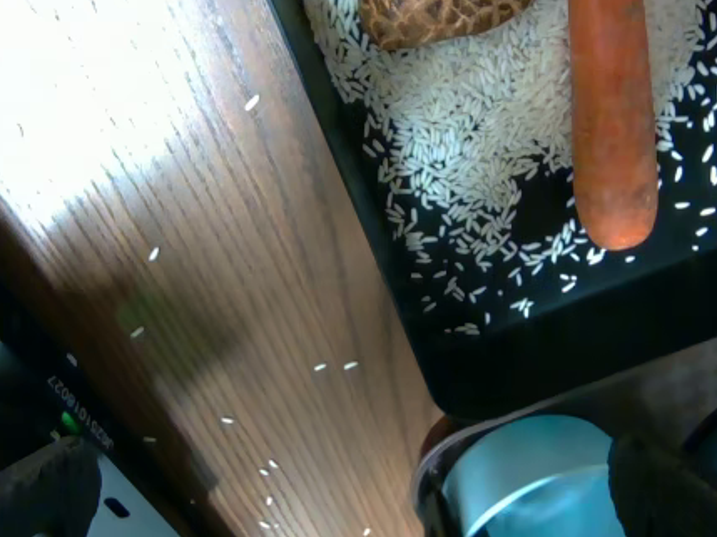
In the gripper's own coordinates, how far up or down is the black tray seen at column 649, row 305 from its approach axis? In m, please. down 0.049 m
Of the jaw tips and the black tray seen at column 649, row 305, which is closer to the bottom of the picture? the jaw tips
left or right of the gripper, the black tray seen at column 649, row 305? right
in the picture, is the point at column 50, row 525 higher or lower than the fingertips lower
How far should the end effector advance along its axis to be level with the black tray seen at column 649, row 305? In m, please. 0.141 m
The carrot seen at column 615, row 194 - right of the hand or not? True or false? true
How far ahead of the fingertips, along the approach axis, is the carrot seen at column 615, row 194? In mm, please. 115 mm
